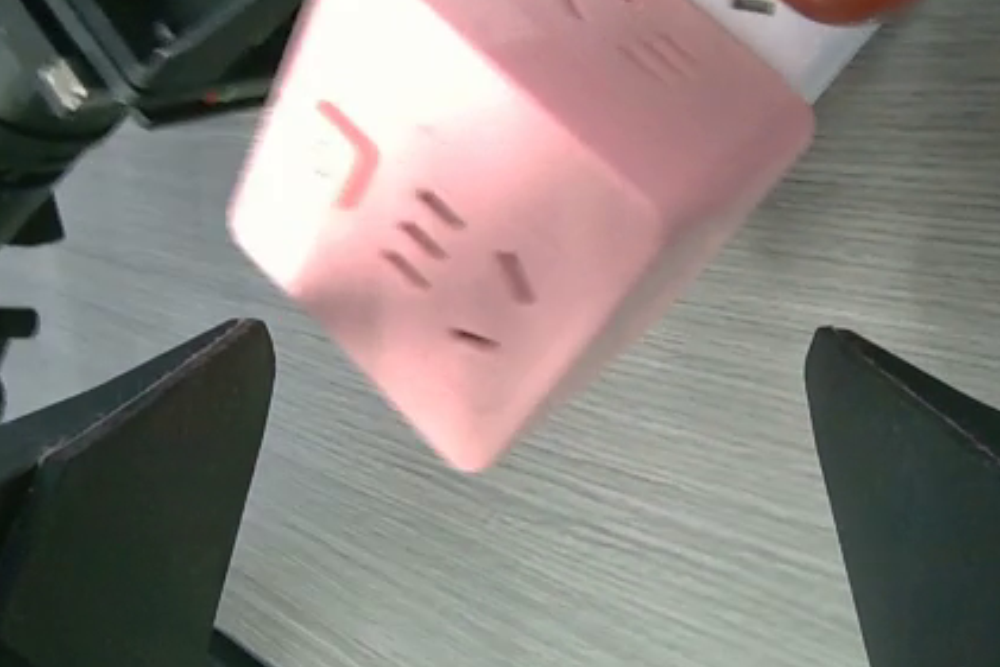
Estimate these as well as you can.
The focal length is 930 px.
The pink cube at pixel (502, 217) closer than 2 cm to the fingertips?
=> no
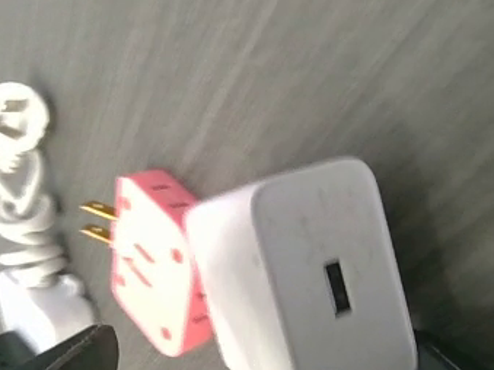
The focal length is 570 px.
The white charger at pixel (302, 287) closer than 1 cm to the fingertips?
=> no
